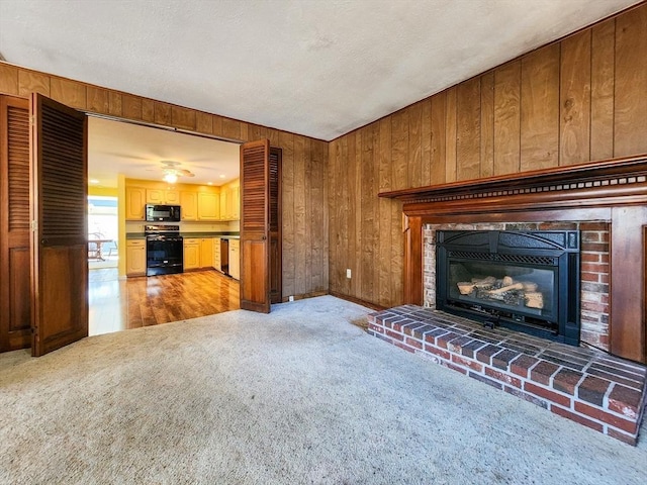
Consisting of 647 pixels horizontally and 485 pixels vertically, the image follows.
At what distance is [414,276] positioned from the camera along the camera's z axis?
9.63 ft

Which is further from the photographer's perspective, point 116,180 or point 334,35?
point 116,180

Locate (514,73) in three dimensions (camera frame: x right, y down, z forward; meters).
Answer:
(1.53, -1.36, 2.23)

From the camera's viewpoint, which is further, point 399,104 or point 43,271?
point 399,104

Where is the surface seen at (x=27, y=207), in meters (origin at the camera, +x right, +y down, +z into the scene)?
(-2.58, -0.30, 2.41)

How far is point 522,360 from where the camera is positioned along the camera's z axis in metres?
1.73

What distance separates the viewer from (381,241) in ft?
11.3

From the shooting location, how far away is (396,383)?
182 cm

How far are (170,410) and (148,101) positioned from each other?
114 inches

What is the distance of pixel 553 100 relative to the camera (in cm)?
204

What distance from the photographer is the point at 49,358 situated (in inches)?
86.1

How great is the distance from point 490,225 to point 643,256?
0.89 m

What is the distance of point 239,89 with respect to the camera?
2.71 metres

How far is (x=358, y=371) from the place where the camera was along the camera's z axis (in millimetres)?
1974

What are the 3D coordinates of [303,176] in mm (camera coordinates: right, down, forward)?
(-287, -966, 4039)

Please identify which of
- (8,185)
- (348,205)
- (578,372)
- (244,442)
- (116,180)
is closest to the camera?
(244,442)

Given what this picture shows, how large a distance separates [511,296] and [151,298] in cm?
463

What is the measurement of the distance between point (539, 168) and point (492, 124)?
55cm

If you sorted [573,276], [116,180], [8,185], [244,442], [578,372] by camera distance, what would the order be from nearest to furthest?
[244,442] < [578,372] < [573,276] < [8,185] < [116,180]

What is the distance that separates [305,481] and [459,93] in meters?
3.08

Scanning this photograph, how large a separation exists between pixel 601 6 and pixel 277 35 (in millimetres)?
2054

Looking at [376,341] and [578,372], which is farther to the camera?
[376,341]

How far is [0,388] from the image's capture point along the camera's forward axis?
1.78 m
